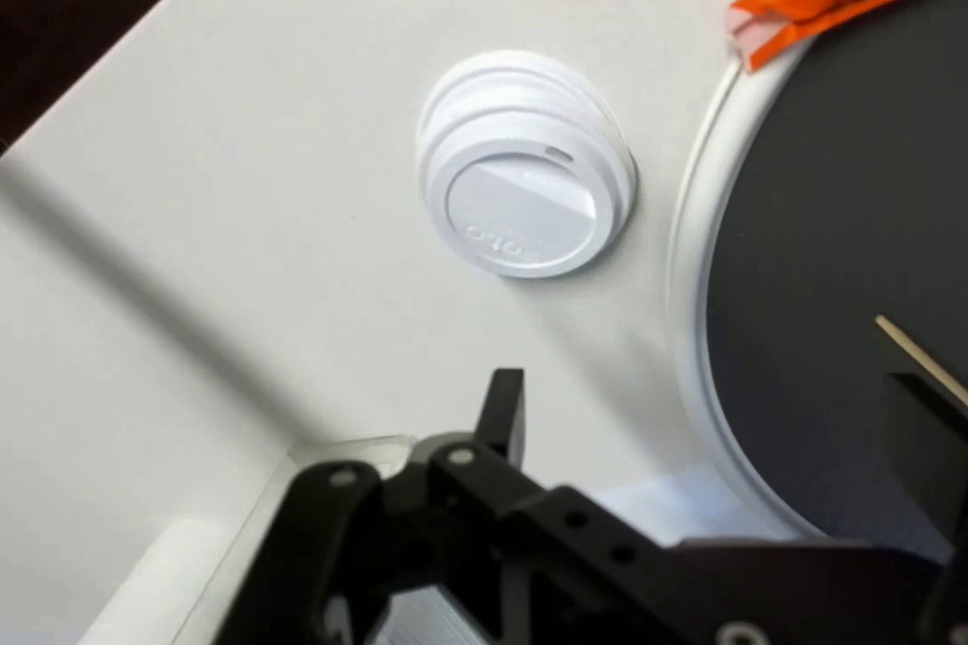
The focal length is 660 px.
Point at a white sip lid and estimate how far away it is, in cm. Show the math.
Location: (524, 164)
Edge pixels: (472, 58), (570, 271)
Size in pixels = √((570 - 472)² + (271 - 58)²) = 234 px
Physical size ≈ 9.4 cm
Distance from the camera = focal length · physical size / size in pixels = 660 · 9.4 / 234 = 26.5 cm
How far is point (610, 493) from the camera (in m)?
0.412
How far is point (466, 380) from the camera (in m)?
0.369
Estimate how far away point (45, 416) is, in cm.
45.5
